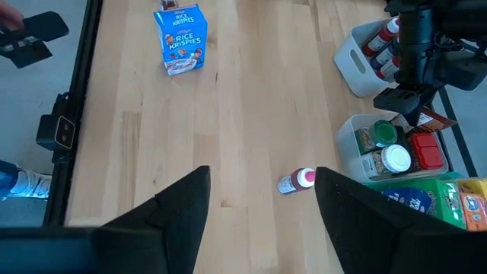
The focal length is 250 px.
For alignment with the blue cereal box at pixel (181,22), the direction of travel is left.
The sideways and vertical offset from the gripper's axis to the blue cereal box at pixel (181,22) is 0.10 m left and 0.09 m up.
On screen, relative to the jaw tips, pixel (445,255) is lower.
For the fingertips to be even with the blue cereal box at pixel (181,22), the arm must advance 0.32 m.
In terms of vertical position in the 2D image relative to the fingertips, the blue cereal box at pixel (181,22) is further up.
